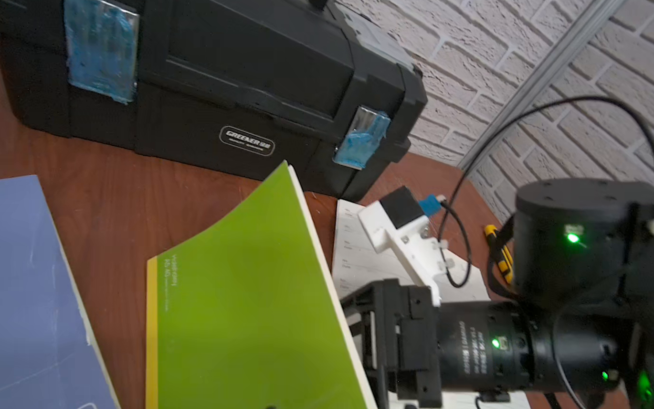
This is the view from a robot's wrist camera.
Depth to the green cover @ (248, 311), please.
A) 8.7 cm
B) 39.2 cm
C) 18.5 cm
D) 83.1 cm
C) 18.5 cm
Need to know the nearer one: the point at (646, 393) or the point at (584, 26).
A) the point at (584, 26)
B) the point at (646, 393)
B) the point at (646, 393)
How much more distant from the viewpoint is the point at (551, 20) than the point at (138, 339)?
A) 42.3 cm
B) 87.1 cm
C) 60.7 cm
A) 42.3 cm
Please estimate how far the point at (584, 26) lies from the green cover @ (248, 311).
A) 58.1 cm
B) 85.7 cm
B) 85.7 cm
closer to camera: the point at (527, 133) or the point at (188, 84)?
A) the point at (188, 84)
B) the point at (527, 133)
A) the point at (188, 84)
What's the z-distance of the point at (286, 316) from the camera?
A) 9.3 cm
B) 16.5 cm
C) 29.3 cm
B) 16.5 cm
